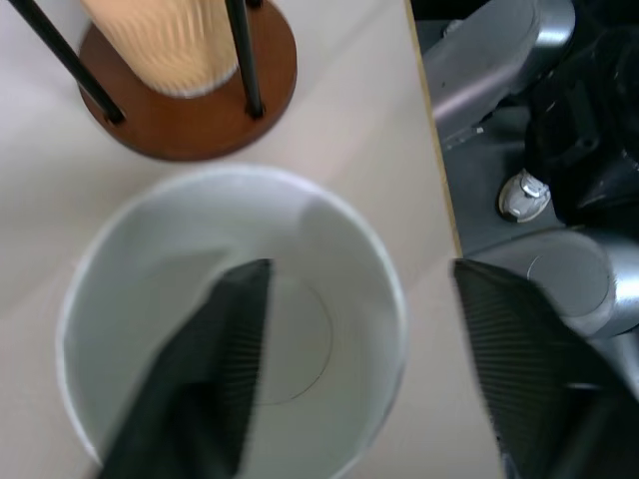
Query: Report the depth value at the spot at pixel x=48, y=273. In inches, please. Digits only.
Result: 6.4
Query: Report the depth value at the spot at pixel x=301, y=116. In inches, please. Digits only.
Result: 7.5
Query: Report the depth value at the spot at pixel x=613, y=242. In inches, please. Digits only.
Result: 10.4
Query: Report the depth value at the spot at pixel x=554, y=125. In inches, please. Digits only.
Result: 10.4
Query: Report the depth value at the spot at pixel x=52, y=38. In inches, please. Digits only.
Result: 5.0
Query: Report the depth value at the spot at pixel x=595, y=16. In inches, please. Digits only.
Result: 11.7
